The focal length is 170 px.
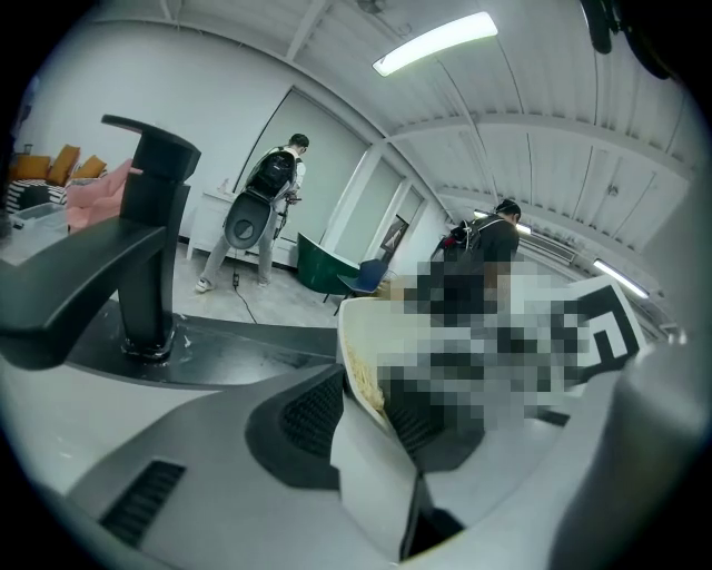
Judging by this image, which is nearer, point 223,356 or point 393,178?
point 223,356

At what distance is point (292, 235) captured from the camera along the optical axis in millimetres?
2530

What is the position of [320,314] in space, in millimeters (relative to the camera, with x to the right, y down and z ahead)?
(-441, 366, 1884)

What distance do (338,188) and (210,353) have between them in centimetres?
295.2

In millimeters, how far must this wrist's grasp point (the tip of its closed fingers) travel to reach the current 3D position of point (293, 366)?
137

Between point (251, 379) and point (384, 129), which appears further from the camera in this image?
point (384, 129)

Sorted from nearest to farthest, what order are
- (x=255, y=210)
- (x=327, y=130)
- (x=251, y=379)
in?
(x=251, y=379) → (x=255, y=210) → (x=327, y=130)

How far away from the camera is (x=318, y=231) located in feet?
9.00

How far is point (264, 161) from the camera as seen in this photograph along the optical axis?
1062mm

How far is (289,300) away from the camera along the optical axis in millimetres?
1831

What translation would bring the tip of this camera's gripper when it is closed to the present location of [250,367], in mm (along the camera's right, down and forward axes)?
(-132, 44, 50)

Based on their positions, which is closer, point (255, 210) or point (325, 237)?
point (255, 210)

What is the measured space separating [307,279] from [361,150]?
235.2cm

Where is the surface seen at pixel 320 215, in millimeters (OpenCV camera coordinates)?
(-637, -1123, 2643)

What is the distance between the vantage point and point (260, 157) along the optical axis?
1.78m

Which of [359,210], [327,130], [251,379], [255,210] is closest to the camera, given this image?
[251,379]

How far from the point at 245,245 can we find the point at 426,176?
341.3 cm

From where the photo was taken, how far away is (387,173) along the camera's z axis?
9.369ft

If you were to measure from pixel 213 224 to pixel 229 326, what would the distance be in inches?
77.80

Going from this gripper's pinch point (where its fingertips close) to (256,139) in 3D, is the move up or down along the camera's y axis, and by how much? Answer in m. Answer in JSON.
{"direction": "up", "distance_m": 1.945}

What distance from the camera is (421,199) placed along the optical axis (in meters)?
3.65

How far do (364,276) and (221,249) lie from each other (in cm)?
166.0

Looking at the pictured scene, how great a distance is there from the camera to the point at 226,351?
0.519ft

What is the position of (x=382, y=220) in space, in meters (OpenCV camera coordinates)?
(0.466, -1.261, 3.282)

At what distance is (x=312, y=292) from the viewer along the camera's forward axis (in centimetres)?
230.2

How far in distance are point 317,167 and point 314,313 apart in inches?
85.20

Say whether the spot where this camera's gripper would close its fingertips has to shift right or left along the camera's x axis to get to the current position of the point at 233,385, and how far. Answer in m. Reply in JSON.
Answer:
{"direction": "left", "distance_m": 0.134}
